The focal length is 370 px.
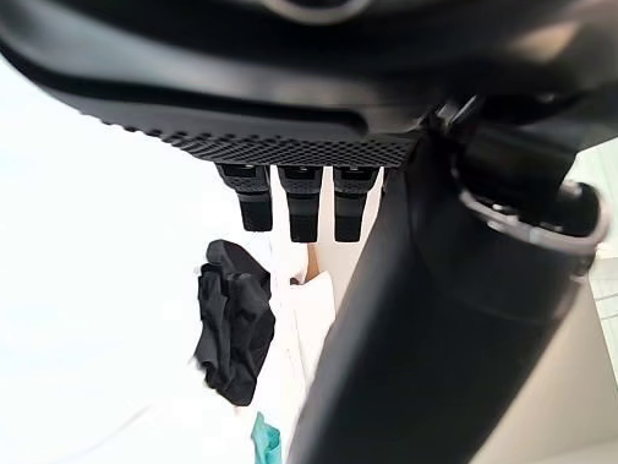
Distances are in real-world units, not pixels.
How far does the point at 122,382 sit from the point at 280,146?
0.402 metres

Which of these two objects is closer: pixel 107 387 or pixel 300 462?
pixel 300 462

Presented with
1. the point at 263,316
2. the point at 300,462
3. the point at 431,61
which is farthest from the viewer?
the point at 263,316

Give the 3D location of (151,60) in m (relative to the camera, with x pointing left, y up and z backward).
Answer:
(0.022, 0.024, -0.054)

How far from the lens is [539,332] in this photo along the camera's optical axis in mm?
66

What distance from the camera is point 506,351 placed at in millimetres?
67

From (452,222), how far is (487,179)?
1.0 centimetres

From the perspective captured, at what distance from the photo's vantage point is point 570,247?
6.0 centimetres

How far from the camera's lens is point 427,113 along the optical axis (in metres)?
0.060

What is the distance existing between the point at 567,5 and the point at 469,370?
6.1 cm

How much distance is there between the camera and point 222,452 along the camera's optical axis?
45.7cm

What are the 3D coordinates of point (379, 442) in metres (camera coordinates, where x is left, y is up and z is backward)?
(-0.016, -0.046, -0.080)

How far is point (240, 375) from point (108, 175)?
12.44 inches

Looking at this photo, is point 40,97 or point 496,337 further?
point 40,97

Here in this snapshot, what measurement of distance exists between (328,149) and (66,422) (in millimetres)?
418

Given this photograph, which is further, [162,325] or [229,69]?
[162,325]

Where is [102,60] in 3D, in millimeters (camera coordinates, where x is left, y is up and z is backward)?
(29, 24, -55)

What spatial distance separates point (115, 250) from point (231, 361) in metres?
0.219

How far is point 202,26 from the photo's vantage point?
50 mm

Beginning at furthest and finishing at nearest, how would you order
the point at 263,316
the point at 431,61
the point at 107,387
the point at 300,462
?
the point at 263,316 > the point at 107,387 > the point at 300,462 > the point at 431,61

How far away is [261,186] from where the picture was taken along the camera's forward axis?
144 millimetres

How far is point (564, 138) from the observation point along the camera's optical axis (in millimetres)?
58

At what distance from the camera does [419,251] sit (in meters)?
0.067
